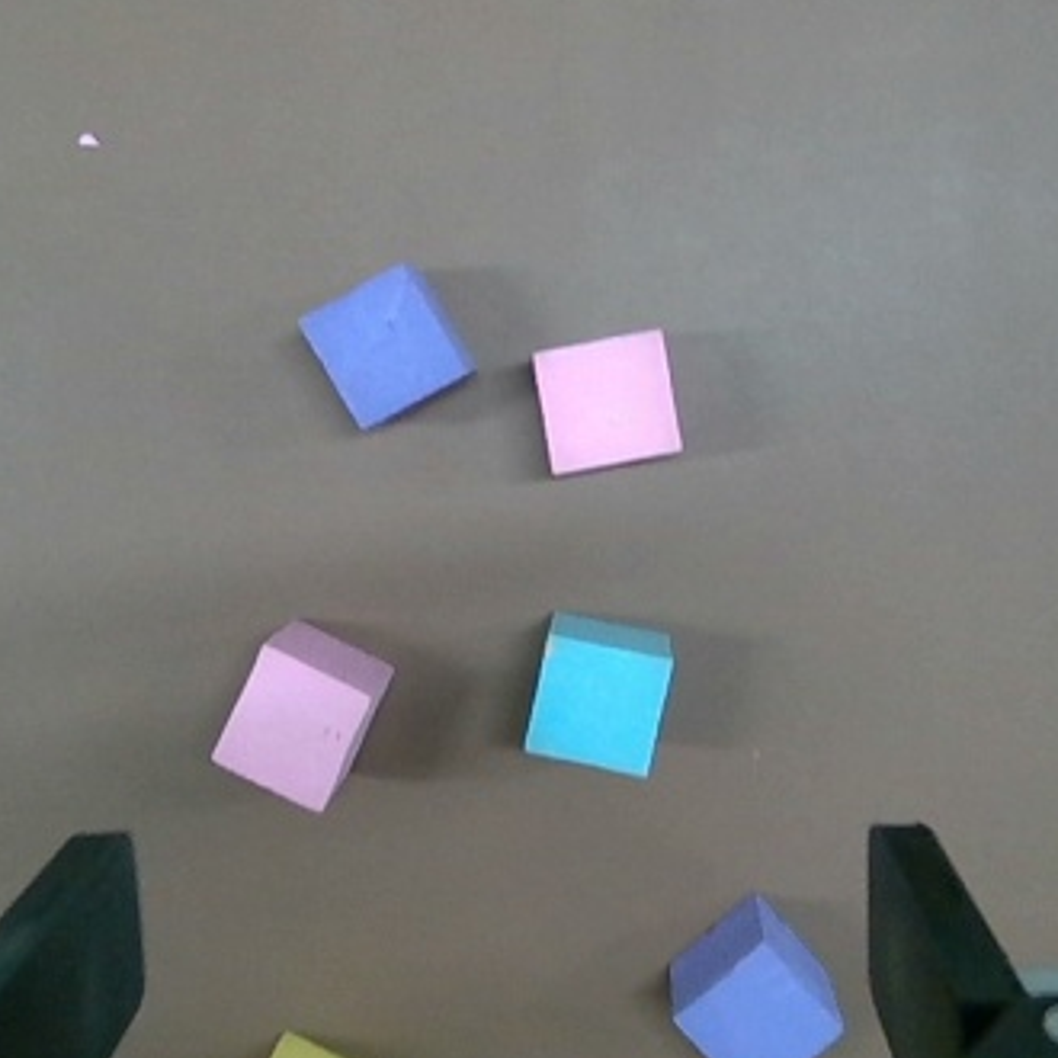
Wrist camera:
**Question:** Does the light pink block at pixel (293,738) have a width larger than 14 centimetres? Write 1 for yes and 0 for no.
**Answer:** 0

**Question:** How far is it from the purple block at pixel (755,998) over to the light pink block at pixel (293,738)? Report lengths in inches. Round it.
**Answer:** 10 inches.

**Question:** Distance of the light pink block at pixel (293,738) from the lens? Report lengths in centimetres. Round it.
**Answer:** 59 centimetres.

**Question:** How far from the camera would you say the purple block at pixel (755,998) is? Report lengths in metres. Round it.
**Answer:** 0.59 metres.

